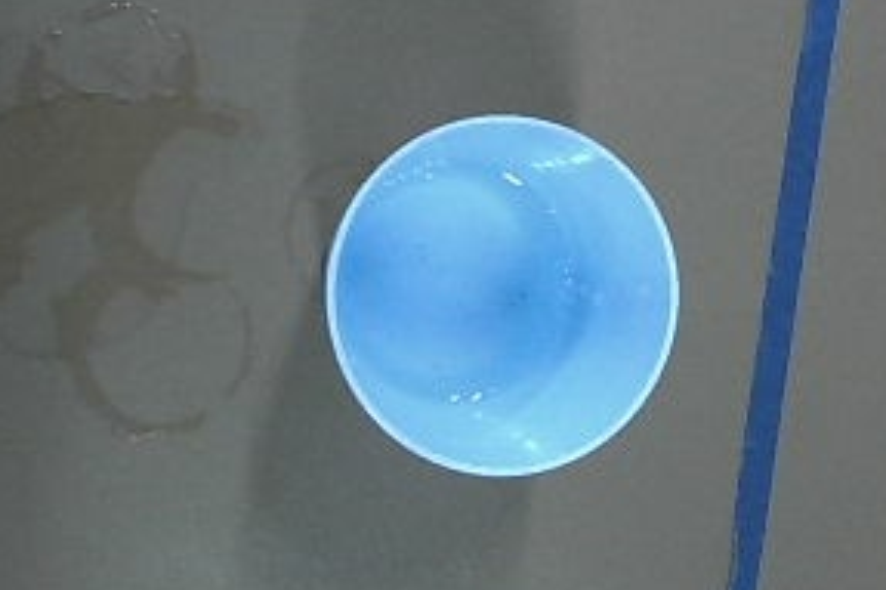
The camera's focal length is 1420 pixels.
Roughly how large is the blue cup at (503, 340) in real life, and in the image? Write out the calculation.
True size ≈ 7.9 cm
Endpoints: (503, 115), (503, 474)
Size in the image = 474 - 115 = 359 px
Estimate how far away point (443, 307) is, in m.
0.380
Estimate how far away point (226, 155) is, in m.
0.379
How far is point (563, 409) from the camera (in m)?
0.332
